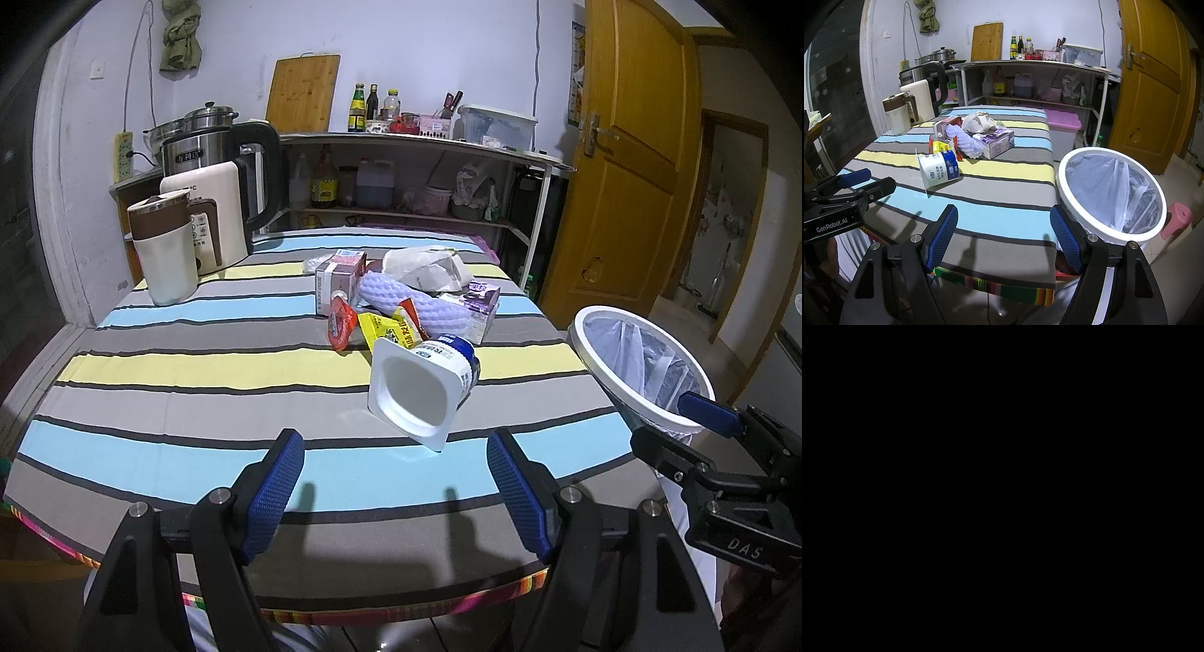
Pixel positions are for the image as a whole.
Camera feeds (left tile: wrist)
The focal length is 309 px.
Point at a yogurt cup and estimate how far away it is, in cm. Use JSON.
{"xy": [421, 387], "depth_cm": 18.7}
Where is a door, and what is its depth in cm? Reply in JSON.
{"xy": [632, 166], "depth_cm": 82.5}
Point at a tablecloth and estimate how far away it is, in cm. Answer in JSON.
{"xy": [201, 366], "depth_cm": 23.5}
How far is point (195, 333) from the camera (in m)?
0.271
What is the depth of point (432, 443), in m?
0.193
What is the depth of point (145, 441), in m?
0.164
